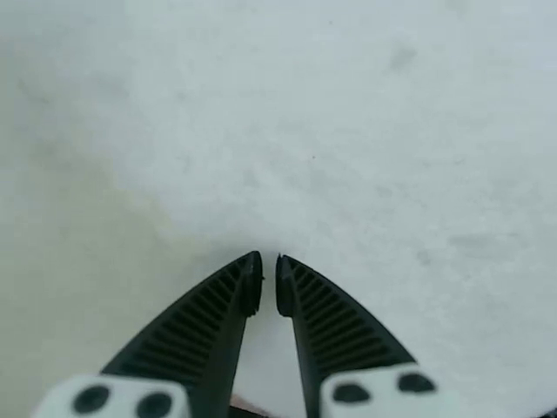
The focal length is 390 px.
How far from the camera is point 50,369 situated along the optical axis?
0.519 ft

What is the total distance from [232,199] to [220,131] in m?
0.024

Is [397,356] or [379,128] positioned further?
[379,128]

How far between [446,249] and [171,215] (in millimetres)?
98

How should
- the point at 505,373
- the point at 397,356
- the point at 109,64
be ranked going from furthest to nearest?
the point at 505,373, the point at 109,64, the point at 397,356

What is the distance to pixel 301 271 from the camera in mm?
118

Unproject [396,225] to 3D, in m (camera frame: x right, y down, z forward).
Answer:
(0.039, 0.006, 0.138)

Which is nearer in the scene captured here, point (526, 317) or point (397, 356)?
point (397, 356)

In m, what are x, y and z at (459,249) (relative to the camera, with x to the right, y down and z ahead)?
(0.063, 0.014, 0.141)

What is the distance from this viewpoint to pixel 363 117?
4.92 inches

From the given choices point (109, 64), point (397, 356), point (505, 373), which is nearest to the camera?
point (397, 356)

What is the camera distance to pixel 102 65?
0.118 metres

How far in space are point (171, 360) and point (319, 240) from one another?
0.068m

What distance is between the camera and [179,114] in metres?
0.124

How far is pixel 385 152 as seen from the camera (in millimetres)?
129

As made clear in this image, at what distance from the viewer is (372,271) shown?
14.4cm

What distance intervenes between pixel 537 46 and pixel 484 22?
18 millimetres

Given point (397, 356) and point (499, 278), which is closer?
point (397, 356)

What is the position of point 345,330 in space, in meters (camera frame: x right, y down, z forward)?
(0.014, 0.029, 0.096)

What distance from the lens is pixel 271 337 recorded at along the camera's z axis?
0.503ft

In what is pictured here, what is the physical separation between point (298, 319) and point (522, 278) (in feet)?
0.310

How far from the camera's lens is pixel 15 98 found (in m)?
0.121
